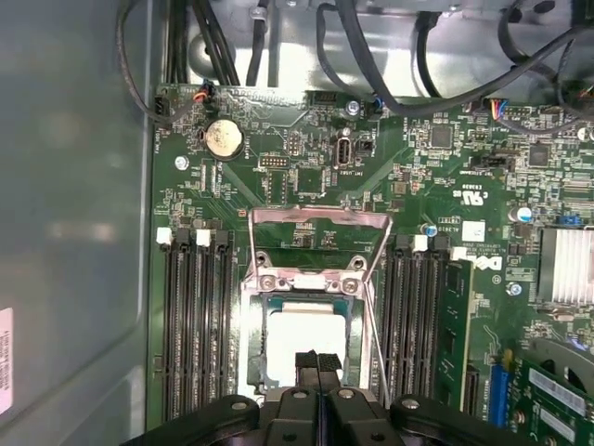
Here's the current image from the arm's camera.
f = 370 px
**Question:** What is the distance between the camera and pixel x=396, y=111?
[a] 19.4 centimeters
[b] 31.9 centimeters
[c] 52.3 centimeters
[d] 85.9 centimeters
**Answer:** a

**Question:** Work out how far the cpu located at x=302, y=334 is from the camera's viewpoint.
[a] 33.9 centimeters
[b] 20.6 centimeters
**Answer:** b

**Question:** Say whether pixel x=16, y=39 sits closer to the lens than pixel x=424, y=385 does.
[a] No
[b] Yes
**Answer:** b

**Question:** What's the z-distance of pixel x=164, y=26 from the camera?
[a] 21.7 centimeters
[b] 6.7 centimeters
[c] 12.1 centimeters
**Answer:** a

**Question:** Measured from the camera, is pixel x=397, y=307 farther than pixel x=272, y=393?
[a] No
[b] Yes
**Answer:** b

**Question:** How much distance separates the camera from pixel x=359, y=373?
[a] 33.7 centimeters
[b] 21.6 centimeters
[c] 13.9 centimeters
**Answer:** b

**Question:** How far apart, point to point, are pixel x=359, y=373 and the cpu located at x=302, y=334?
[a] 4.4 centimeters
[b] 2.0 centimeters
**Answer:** a

